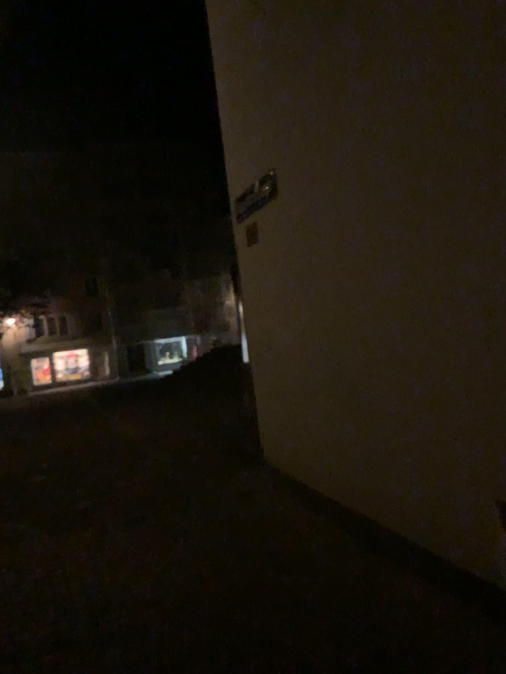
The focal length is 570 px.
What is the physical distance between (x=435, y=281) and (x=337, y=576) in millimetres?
1700

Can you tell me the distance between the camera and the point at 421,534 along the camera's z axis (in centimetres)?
301

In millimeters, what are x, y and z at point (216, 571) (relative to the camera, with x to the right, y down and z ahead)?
(-215, 1456, 3424)

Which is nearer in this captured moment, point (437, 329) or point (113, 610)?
point (437, 329)

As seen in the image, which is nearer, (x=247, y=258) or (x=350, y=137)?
(x=350, y=137)

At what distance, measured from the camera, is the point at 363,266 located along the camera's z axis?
3242 millimetres

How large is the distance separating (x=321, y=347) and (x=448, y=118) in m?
1.75

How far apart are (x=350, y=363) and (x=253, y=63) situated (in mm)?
2443

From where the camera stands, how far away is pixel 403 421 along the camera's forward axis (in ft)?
10.1

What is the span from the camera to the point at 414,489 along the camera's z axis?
3039mm

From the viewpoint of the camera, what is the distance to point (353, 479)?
11.9ft

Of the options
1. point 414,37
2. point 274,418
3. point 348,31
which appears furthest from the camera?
point 274,418

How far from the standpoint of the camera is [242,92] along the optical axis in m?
4.62

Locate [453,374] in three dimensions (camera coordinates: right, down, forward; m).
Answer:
(0.94, 0.21, 2.65)

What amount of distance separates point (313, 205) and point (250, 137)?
1.22 meters

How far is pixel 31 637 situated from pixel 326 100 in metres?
3.40

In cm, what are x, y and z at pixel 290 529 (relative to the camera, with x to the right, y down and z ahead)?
(26, 137, 389)

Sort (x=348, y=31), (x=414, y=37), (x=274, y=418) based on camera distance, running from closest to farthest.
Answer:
(x=414, y=37) < (x=348, y=31) < (x=274, y=418)

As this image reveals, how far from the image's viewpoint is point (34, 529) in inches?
184

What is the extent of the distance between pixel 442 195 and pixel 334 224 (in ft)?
3.20

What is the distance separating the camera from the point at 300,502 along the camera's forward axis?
4.35 metres

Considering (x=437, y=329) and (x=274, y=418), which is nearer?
(x=437, y=329)

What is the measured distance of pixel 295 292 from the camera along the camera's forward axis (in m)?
4.12
